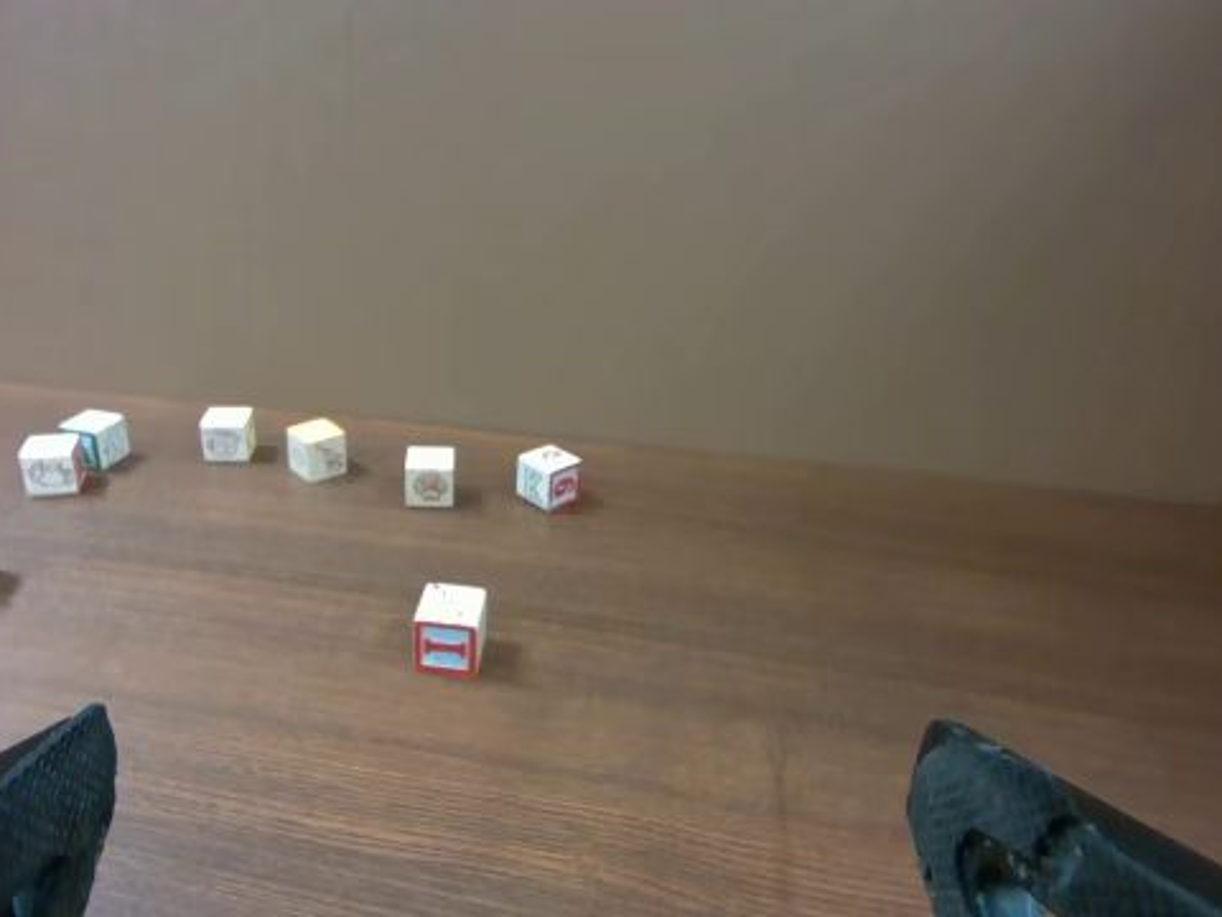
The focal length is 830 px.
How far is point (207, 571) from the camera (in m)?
0.450
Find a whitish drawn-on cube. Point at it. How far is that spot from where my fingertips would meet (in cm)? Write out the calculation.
Where the fingertips would meet: pixel (512, 759), depth ≈ 9.5 cm
Whitish drawn-on cube: pixel (451, 615), depth ≈ 37.8 cm
Ahead = object depth - fingertip depth = 37.8 - 9.5 = 28.3 cm
Right of the fingertips ≈ -2.8 cm
Down from the fingertips ≈ 3.8 cm
Straight-line distance = √(ahead² + right² + down²) = √(28.3² + (-2.8)² + 3.8²) = 28.7 cm
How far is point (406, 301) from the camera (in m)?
0.613
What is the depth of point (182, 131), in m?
0.586
